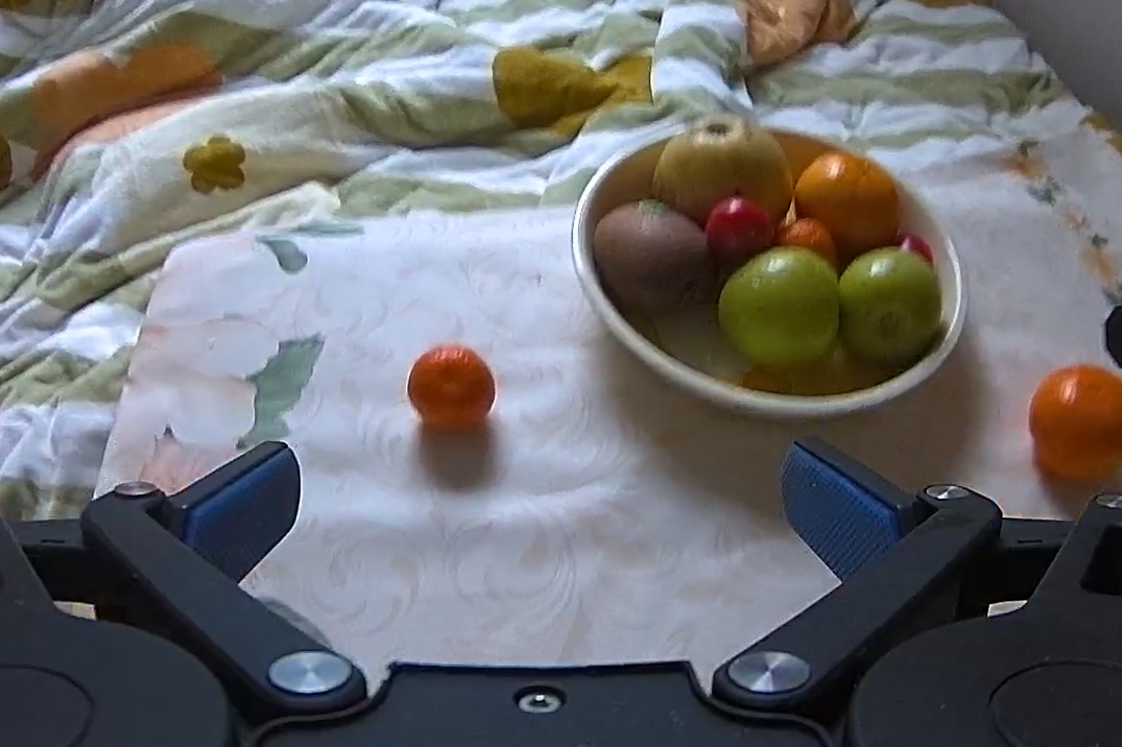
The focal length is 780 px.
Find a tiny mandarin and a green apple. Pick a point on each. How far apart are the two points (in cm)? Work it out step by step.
Tiny mandarin: at (448, 388), depth: about 31.8 cm
Green apple: at (779, 303), depth: about 32.0 cm
Difference in the image plane: about 14.3 cm
Depth difference = 32.0 - 31.8 = 0.2 cm
Straight-line distance = sqrt(difference in the image plane^2 + depth difference^2) = sqrt(14.3^2 + 0.2^2) = 14.3 cm
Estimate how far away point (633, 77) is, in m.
0.850
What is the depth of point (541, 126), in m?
0.786
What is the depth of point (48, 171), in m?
0.770
